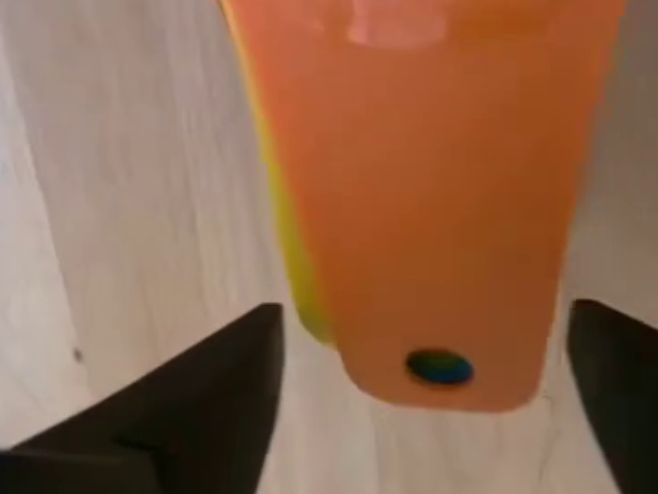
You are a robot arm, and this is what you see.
Question: What's the camera's distance to the orange top handle located at (427, 174)? Answer in a sentence.
Answer: The orange top handle located at (427, 174) is at a depth of 6.6cm.

Question: camera to point (400, 257) distance pls
Answer in a sentence.
Answer: The estimated depth of point (400, 257) from the camera is 7.4cm.

Question: Find the distance between point (290, 46) and the camera. Answer in a sentence.
Answer: Point (290, 46) lies at roughly 6.1cm from the camera.

Question: What distance is point (418, 241) from the camera at? Answer in a sentence.
Answer: Point (418, 241) lies at roughly 7.2cm from the camera.

Question: Depth reading at point (17, 383)? Answer in a sentence.
Answer: The camera sees point (17, 383) at a depth of 20.4cm.

Question: Estimate the distance from the camera to point (564, 303). Answer in a sentence.
Answer: In this image, the depth of point (564, 303) is roughly 13.5cm.

